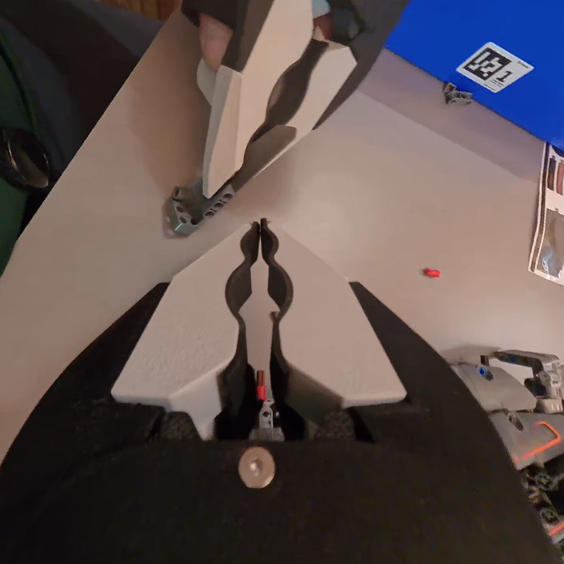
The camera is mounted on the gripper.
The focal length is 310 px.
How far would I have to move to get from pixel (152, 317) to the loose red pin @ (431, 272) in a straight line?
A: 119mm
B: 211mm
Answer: B
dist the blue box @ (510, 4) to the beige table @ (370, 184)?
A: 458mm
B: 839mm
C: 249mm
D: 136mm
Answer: D
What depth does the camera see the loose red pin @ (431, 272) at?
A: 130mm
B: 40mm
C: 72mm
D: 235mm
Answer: D
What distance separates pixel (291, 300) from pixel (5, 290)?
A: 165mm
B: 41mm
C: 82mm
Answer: A
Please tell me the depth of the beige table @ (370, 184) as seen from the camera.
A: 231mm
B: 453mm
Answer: A
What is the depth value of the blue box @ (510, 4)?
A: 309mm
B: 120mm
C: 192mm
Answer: C
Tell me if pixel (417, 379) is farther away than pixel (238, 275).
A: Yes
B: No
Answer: B
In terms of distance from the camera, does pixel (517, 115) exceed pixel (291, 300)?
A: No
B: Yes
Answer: B
